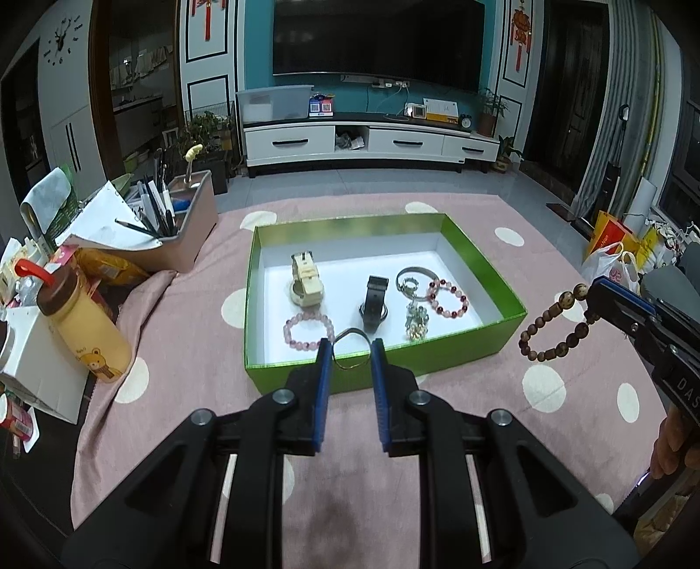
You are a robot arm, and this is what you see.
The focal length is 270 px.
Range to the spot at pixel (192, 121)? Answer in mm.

about 1392 mm

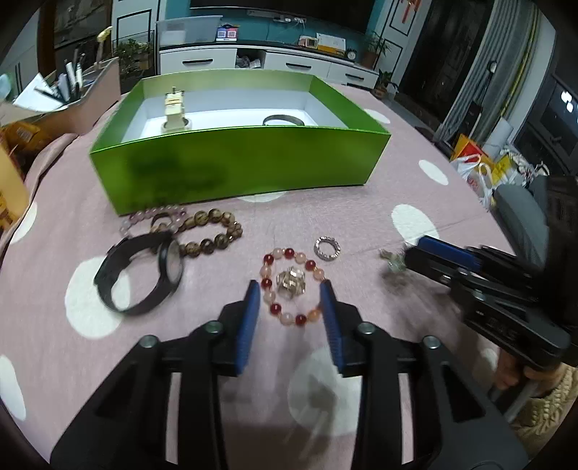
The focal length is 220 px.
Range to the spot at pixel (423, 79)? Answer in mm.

about 2076 mm

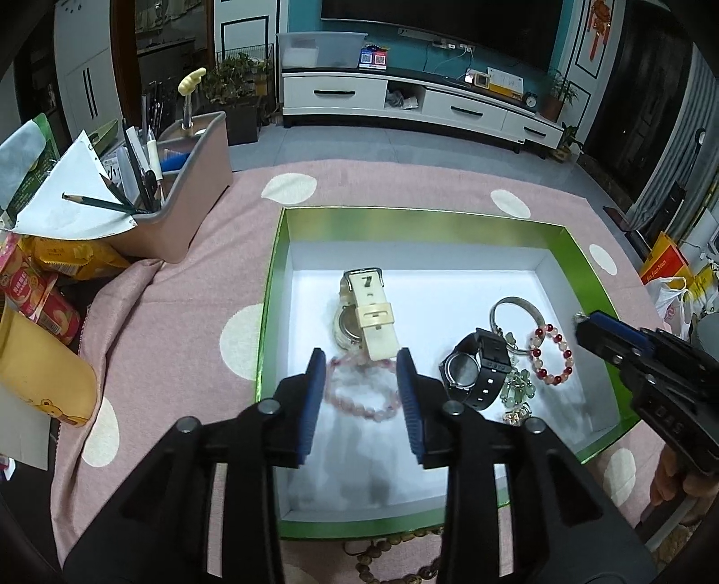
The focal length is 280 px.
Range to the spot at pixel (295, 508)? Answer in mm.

about 131 mm

